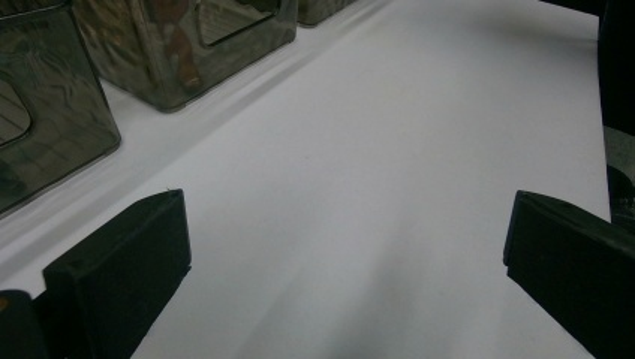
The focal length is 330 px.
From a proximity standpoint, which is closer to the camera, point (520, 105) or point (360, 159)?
point (360, 159)

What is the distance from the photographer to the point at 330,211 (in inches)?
6.89

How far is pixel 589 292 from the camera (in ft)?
0.203

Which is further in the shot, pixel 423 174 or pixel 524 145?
pixel 524 145

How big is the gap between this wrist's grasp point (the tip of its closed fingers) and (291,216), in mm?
62

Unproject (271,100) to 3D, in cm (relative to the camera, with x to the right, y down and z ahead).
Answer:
(-3.3, -5.7, 23.3)

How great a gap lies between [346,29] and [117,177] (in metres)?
0.253

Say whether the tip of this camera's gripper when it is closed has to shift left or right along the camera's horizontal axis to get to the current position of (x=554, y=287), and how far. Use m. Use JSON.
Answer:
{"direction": "right", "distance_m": 0.041}

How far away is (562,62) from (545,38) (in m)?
0.056

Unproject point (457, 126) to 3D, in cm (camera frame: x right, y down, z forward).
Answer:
(10.4, -4.0, 24.1)

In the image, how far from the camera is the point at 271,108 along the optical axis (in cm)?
22.7

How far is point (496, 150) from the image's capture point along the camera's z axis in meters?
0.228

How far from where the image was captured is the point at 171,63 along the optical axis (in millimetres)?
192

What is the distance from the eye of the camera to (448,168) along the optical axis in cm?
20.9

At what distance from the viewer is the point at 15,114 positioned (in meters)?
0.185

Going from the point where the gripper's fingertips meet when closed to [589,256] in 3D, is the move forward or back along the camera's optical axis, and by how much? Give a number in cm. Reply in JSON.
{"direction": "back", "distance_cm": 5.2}

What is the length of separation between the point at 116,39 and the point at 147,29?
0.030 meters

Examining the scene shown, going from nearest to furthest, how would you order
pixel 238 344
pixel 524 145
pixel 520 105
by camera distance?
pixel 238 344, pixel 524 145, pixel 520 105

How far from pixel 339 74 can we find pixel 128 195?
0.595ft

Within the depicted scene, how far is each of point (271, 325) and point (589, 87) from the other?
356 millimetres

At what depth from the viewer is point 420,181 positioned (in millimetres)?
198

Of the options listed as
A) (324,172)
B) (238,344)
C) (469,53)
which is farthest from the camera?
(469,53)

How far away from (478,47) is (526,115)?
4.45 inches

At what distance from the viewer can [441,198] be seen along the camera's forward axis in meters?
0.191

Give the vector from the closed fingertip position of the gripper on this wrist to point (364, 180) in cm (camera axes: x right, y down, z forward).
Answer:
(1.8, -0.7, 8.0)

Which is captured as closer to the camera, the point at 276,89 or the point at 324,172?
the point at 324,172

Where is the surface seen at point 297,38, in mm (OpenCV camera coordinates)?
(-19, -131, 300)
